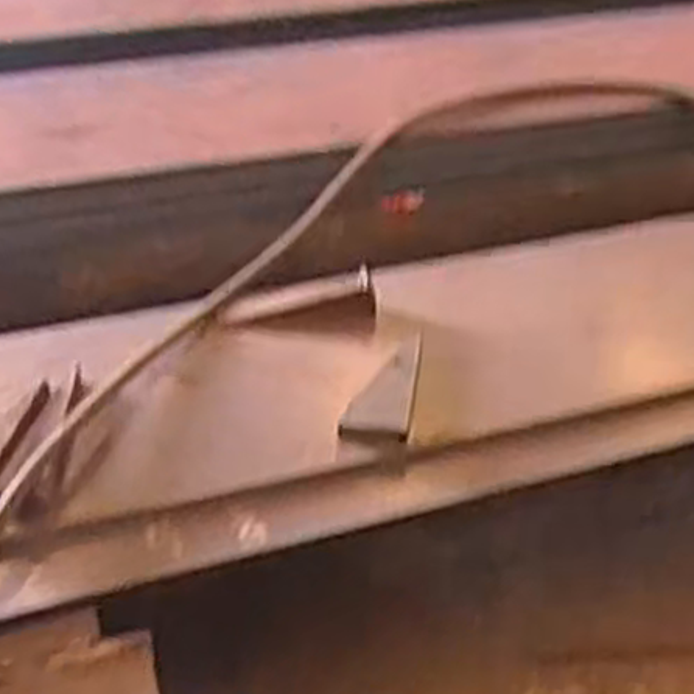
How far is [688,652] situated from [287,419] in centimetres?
72.0

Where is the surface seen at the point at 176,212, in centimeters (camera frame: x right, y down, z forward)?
(-32.5, -25.4, 223.7)

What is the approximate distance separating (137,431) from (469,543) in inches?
23.56

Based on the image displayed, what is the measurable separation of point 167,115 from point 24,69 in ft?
0.85

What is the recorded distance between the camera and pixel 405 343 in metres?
1.34

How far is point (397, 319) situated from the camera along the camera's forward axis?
1.38 m

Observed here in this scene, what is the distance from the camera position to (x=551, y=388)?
1.35 meters

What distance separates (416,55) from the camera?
243.7cm

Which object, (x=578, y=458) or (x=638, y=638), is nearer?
(x=578, y=458)

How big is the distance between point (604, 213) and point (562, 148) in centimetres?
18.2

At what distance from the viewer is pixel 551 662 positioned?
1.49 metres

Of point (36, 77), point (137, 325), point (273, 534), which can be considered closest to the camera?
point (273, 534)

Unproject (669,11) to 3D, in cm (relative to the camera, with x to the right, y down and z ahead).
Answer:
(71.7, -73.7, 257.5)

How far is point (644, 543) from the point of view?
66.79 inches

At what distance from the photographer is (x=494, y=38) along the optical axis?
2492mm

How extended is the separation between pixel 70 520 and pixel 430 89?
1.52m

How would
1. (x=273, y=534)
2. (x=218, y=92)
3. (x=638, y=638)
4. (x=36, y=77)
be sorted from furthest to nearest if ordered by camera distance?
(x=218, y=92), (x=36, y=77), (x=638, y=638), (x=273, y=534)

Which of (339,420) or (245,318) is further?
(245,318)

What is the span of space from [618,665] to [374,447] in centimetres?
56.3

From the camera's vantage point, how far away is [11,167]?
1.72 m

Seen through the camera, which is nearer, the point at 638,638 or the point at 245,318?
the point at 245,318

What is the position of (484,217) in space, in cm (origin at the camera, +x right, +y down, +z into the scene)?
(31.8, -29.5, 263.6)

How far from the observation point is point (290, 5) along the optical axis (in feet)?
7.96
